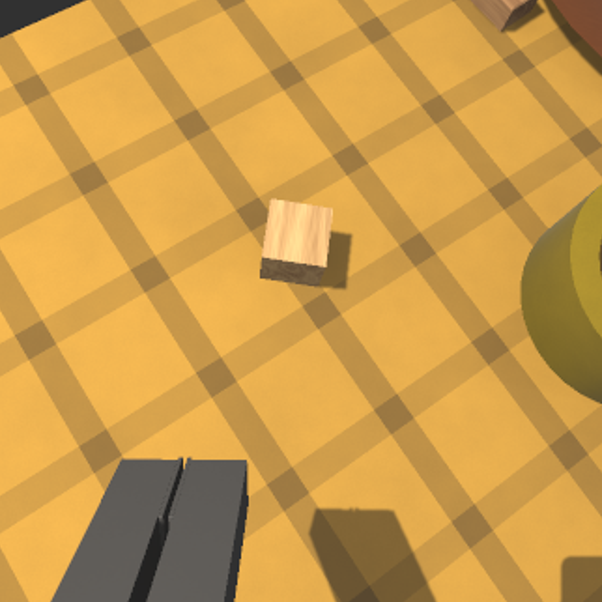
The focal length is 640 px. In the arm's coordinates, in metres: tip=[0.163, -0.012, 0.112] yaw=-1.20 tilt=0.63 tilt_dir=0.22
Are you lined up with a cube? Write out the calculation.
Cube: pixel (296, 243)
Going straight down, the gripper lands at: (208, 485)
Error right in the image: about 0.033 m
Error up in the image: about 0.099 m
Image right, in the arm's axes = (cos(yaw), sin(yaw)) = (cos(-1.20), sin(-1.20)) = (0.362, -0.932)
Image up, in the arm's axes = (-sin(yaw), cos(yaw)) = (0.932, 0.362)
Move = error right * image right + error up * image up = 0.033 * (0.362, -0.932) + 0.099 * (0.932, 0.362) = (0.104, 0.005) m
Goal = tip + move = (0.163, -0.012) + (0.104, 0.005) = (0.267, -0.007) m
Distance to move = sqrt(0.104^2 + 0.005^2) = 0.104 m
Lined up (within 0.02 m)? 0.104 >= 0.02, so no
